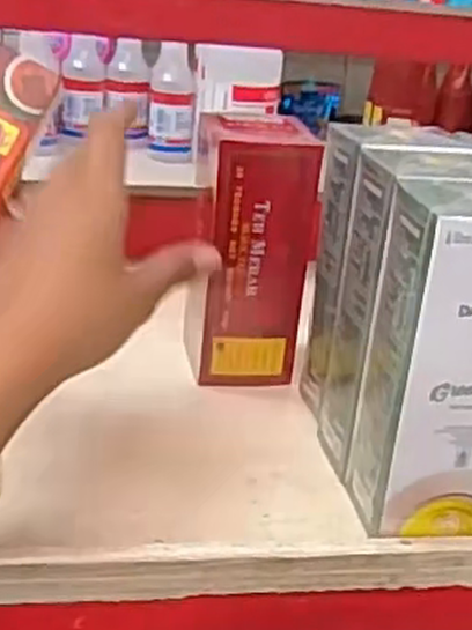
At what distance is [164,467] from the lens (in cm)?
43.7

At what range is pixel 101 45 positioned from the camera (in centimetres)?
101.5

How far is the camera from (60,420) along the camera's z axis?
45.9cm

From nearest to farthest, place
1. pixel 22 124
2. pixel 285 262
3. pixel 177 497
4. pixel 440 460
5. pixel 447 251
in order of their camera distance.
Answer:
pixel 447 251 → pixel 440 460 → pixel 177 497 → pixel 285 262 → pixel 22 124

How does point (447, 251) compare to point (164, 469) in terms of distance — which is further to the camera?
point (164, 469)

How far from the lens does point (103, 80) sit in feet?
3.354

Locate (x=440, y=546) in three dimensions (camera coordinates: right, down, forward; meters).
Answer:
(0.086, 0.098, 0.383)

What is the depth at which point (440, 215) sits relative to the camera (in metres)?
0.336

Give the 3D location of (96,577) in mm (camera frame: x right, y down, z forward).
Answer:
(-55, 103, 353)

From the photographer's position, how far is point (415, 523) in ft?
1.266

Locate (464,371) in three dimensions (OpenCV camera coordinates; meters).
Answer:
(0.090, 0.022, 0.360)

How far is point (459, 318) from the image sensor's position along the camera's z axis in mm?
350

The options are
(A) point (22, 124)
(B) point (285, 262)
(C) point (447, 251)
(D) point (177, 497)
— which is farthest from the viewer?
(A) point (22, 124)

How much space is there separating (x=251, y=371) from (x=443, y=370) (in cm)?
17.3

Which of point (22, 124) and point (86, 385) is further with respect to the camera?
point (22, 124)

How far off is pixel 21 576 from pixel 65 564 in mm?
17

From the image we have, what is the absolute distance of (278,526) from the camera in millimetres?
398

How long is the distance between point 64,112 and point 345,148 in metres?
0.605

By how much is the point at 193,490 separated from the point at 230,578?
0.065 m

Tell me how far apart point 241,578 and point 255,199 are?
0.204 m

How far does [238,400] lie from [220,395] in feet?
0.037

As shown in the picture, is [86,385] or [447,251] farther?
[86,385]

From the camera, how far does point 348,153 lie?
447 mm
